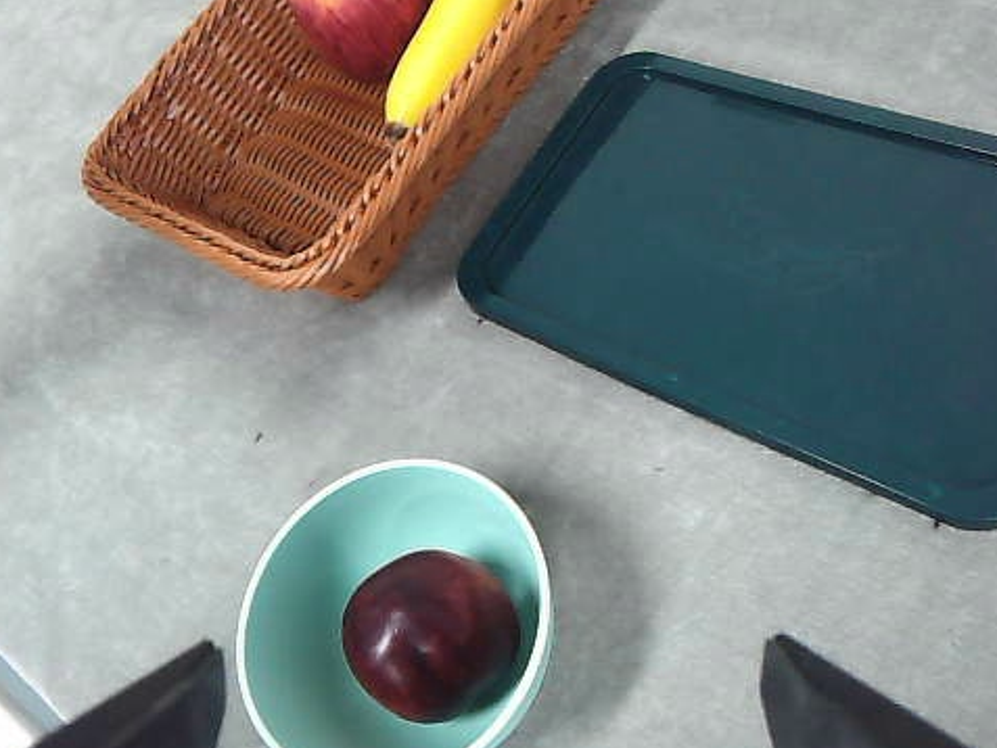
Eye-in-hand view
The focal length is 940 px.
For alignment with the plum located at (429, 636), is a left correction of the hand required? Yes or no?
yes

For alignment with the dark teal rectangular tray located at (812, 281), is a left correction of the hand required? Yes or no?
no

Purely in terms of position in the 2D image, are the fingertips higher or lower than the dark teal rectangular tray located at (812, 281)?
In the 2D image, the fingertips appear lower than the dark teal rectangular tray located at (812, 281).

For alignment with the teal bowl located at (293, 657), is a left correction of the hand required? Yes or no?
yes

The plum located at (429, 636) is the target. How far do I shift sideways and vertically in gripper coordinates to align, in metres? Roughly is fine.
Aligning the claw with the plum located at (429, 636) in the gripper's frame takes 0.02 m left and 0.10 m down.

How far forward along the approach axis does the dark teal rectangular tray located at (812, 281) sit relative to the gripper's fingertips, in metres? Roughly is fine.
0.29 m forward.

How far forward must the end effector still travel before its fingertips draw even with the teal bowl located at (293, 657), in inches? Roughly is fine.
Around 8 in to go.

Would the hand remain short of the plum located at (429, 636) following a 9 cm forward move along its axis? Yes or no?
yes

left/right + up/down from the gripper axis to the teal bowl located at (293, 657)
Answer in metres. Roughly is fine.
The gripper should go 0.08 m left and 0.13 m down.

